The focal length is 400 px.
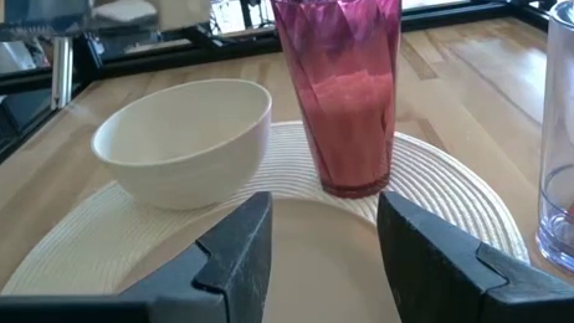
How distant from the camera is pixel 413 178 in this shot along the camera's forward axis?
333 mm

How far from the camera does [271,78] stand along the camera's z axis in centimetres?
58.8

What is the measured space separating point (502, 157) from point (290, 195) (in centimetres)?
18.4

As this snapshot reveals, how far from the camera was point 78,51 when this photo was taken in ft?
2.243

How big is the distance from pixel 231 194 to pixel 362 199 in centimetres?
10.6

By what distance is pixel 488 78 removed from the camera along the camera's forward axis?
18.41 inches

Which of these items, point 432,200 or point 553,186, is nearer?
point 553,186

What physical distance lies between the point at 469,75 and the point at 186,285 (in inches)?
19.83

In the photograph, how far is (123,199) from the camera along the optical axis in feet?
1.245

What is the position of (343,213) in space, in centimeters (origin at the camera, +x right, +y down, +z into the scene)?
(4.2, 3.8, 30.2)

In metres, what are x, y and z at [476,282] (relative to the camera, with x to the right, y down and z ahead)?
(0.030, 0.019, 0.063)

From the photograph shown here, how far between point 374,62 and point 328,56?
32 mm

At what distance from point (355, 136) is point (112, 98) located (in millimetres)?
472

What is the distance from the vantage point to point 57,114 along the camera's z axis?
1.978 ft

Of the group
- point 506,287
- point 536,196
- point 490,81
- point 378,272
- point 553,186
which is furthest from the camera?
point 490,81

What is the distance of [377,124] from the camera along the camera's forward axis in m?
0.291

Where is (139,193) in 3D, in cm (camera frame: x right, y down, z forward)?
(-11.1, 2.4, 30.8)

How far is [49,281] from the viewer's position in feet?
0.995

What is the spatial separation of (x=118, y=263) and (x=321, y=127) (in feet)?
0.594

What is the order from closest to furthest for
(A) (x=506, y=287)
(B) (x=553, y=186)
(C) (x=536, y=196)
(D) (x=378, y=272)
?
(A) (x=506, y=287), (B) (x=553, y=186), (D) (x=378, y=272), (C) (x=536, y=196)

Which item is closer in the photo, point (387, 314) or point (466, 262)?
point (466, 262)

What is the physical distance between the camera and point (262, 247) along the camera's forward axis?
0.087m

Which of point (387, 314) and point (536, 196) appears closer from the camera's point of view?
point (387, 314)
